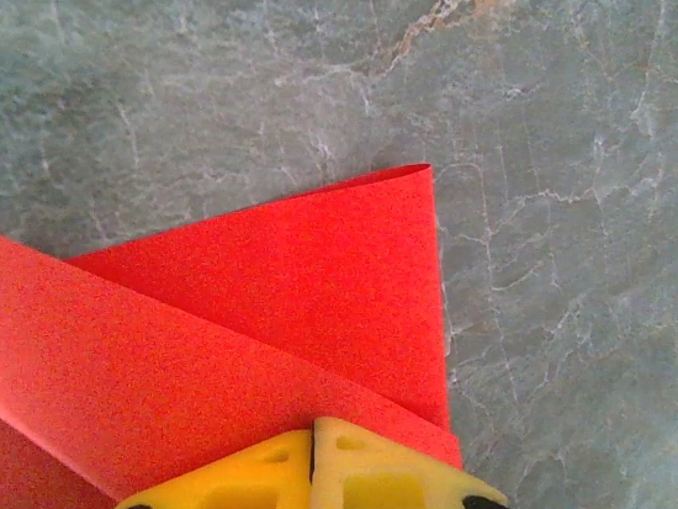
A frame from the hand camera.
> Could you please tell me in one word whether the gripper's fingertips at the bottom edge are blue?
Yellow
> Relative to the camera, is the surface at (79, 245) nearer than the surface at (429, 344)?
Yep
> What's the depth to the paper at (232, 325)?
78 millimetres
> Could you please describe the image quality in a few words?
Somewhat grainy, with visible noise
> Less than 100 millimetres between the lens and the surface at (47, 162)?
Yep
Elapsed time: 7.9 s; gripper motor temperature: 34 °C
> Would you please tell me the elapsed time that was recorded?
The elapsed time was 7.9 s.
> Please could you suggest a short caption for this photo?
Folded sheet on a stone-like surface
> What's the distance from my viewpoint to the surface at (429, 134)?
94 millimetres
